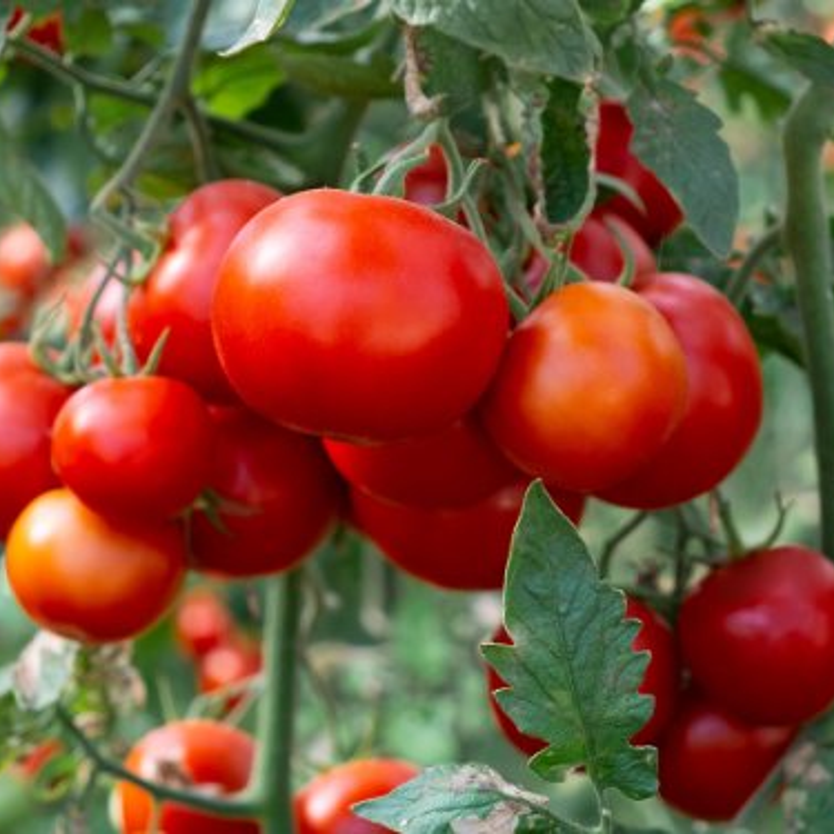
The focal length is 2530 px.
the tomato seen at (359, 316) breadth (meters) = 0.076
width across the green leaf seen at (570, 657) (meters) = 0.037
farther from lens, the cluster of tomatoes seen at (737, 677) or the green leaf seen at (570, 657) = cluster of tomatoes
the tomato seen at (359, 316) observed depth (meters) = 0.657
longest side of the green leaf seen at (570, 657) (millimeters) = 81
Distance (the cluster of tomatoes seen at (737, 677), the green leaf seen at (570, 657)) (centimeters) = 12.8
